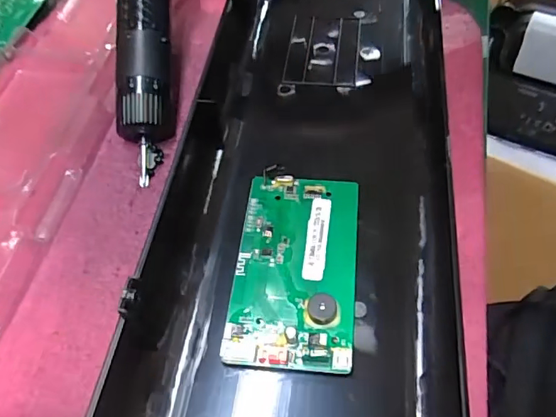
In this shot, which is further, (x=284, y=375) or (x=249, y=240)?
(x=249, y=240)

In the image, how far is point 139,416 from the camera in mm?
215

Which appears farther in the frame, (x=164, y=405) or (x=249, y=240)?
(x=249, y=240)

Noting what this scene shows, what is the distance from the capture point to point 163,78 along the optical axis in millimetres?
312

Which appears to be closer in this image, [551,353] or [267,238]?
[267,238]

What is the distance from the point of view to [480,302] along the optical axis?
243 mm

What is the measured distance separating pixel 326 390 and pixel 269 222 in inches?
3.60

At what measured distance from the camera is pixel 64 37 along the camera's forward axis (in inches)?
15.07

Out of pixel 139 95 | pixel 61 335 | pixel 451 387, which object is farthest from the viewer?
pixel 139 95

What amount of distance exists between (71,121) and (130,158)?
0.054 meters

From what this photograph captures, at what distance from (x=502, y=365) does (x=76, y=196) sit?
0.357 meters

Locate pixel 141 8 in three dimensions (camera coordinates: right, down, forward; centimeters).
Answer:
(-8.6, -12.5, 31.6)

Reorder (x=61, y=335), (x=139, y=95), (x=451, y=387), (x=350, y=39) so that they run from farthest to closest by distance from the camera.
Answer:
(x=350, y=39), (x=139, y=95), (x=61, y=335), (x=451, y=387)

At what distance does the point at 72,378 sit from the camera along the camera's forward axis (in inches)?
9.21

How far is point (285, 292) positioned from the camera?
0.797 feet

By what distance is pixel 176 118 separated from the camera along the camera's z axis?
32.2cm

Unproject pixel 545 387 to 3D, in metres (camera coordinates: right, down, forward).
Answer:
(0.210, 0.140, 0.381)

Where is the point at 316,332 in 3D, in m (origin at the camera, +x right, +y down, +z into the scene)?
(0.018, 0.058, 0.231)

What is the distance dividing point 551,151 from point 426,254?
82.3 centimetres

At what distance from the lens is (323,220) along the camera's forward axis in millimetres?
266

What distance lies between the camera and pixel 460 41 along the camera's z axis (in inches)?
14.06

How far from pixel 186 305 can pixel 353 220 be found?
0.323 feet

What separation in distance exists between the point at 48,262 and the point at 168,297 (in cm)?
7.5
